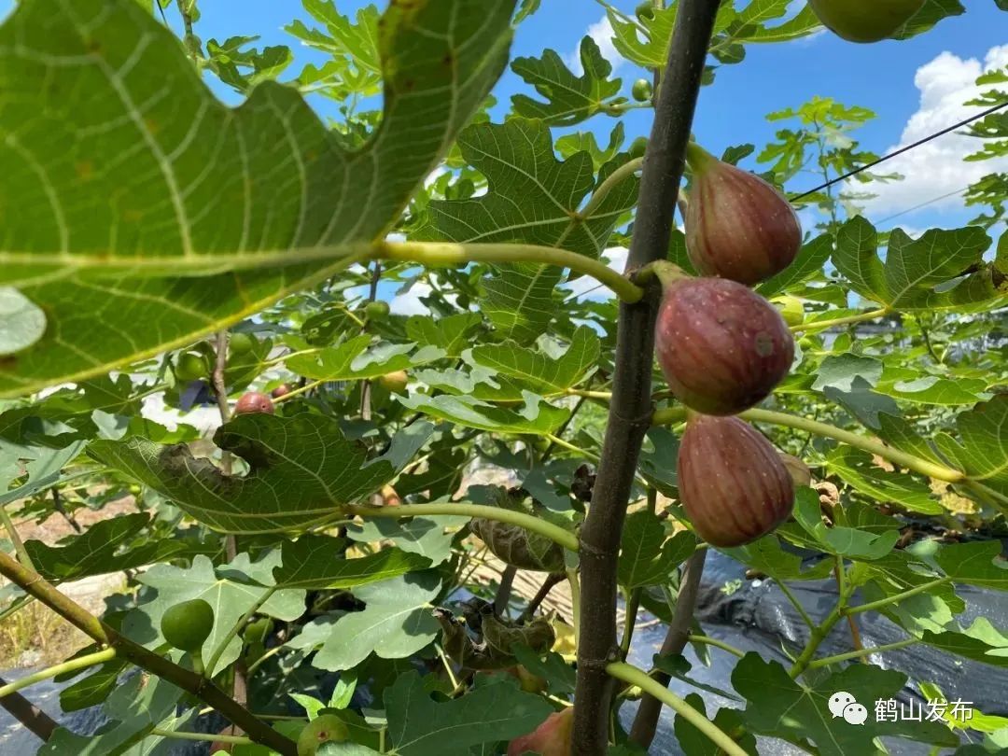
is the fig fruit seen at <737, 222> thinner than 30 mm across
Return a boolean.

False

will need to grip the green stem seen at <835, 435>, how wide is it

6 mm

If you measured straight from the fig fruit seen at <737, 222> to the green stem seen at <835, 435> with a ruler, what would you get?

136 mm

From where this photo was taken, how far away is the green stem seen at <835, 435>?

436 mm

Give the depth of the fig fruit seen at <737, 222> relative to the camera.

352 mm

